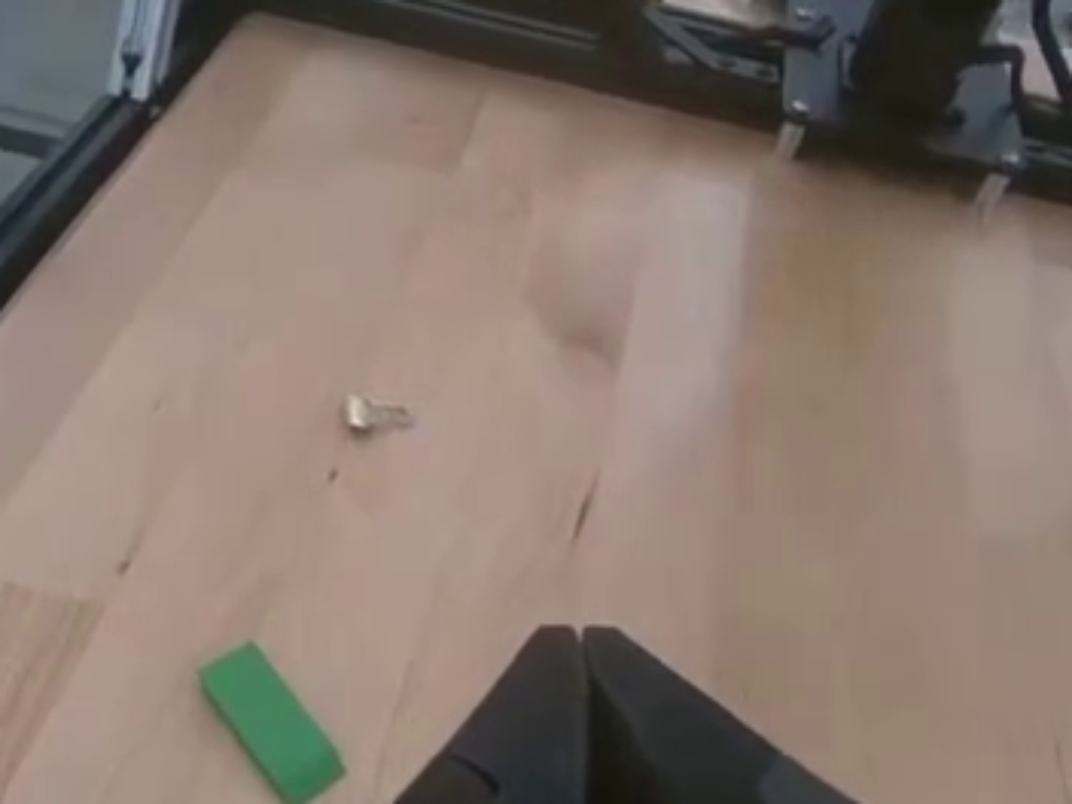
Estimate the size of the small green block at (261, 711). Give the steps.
Real span ≈ 5.1 cm
Opposite edges: (221, 655), (322, 793)
Span in the image = √((322 − 221)² + (793 − 655)²) = 171 px
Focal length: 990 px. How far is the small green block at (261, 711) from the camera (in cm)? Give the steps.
Depth = focal length × real span / span in the image = 990 × 5.1 / 171 = 29.5 cm
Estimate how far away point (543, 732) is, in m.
0.08
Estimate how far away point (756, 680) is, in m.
0.32
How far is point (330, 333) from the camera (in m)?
0.39
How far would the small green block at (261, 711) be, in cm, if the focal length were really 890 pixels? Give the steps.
Depth = focal length × real span / span in the image = 890 × 5.1 / 171 = 26.5 cm
